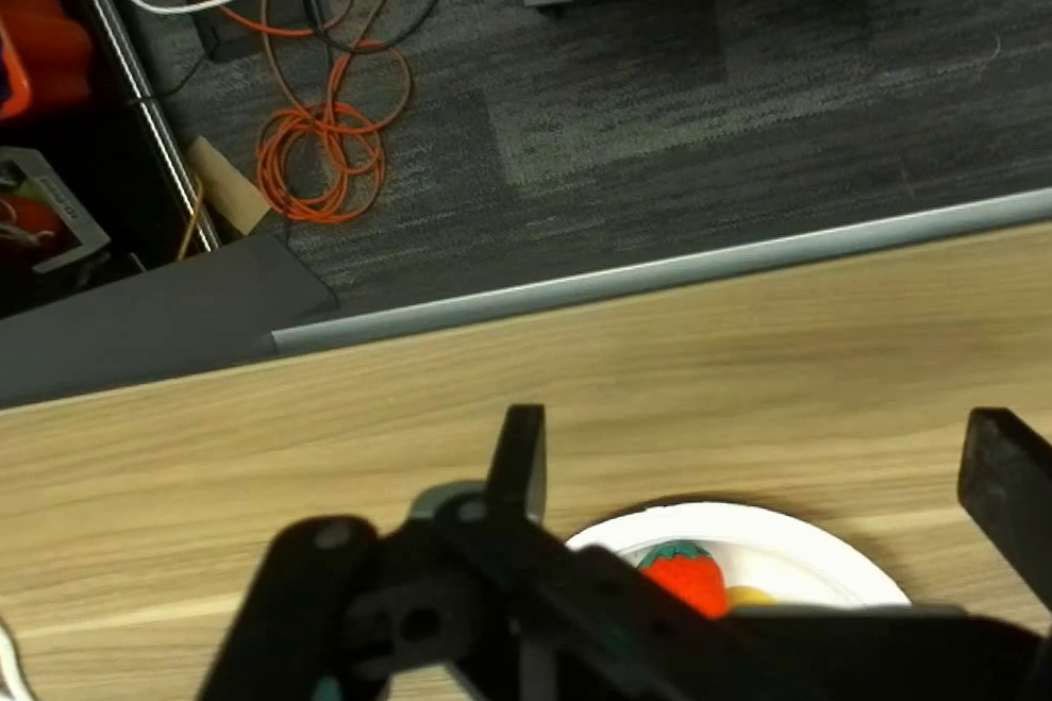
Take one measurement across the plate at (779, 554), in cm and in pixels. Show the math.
Physical span ≈ 13.1 cm
Opposite edges: (620, 516), (900, 589)
Span in the image = √((900 - 620)² + (589 - 516)²) = 289 px
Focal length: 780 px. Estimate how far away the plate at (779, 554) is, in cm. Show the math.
Distance = focal length × physical span / span in the image = 780 × 13.1 / 289 = 35.4 cm
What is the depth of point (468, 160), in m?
1.42
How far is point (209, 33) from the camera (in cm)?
140.6
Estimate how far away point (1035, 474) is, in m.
0.13
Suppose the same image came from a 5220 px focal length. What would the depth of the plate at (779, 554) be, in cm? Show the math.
Distance = focal length × physical span / span in the image = 5220 × 13.1 / 289 = 236.6 cm
